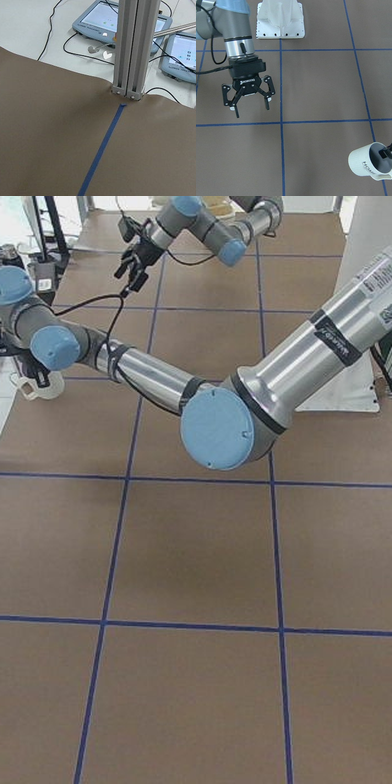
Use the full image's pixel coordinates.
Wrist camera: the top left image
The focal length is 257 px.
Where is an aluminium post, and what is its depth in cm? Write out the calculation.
Pixel: (134, 28)
Edge pixels: (117, 21), (154, 28)
Span in pixels = √((154 − 117)² + (28 − 21)²) = 38 px
Physical span ≈ 6.3 cm
Depth = focal length × physical span / span in pixels = 257 × 6.3 / 38 = 42.6 cm
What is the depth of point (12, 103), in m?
0.52
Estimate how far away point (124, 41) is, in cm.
45.0
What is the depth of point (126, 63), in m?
0.48
